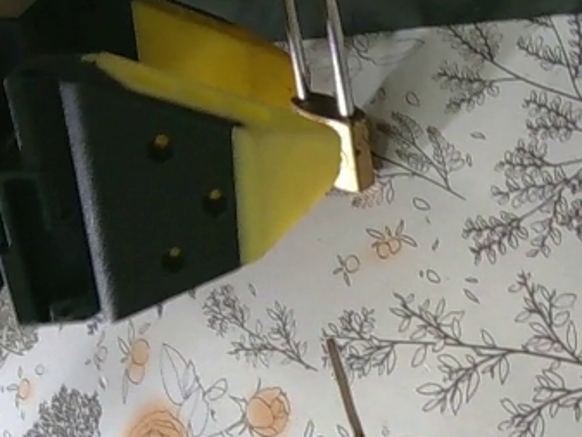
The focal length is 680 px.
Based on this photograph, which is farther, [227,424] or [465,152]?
[227,424]

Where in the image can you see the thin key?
(342,389)

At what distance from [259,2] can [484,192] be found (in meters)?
0.098

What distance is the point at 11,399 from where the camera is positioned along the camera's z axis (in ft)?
1.083

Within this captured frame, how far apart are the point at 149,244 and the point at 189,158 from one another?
0.076ft

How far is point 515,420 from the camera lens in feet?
0.568

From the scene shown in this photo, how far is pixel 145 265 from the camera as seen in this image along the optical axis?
16.3 centimetres

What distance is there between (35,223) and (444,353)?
0.371ft

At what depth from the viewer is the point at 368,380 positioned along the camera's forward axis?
8.11 inches

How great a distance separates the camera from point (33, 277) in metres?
0.166

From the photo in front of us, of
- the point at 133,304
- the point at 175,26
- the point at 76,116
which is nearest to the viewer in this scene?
the point at 76,116

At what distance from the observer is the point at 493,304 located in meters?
0.185

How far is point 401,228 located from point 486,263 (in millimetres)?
32

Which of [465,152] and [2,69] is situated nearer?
[2,69]

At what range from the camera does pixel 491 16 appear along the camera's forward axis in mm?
203

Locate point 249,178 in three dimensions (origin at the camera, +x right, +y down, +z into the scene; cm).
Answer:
(-0.9, -0.9, 15.8)

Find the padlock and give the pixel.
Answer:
(351, 142)

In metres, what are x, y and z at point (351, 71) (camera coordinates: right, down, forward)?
(0.022, -0.053, 0.241)

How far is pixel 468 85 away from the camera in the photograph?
20.8cm
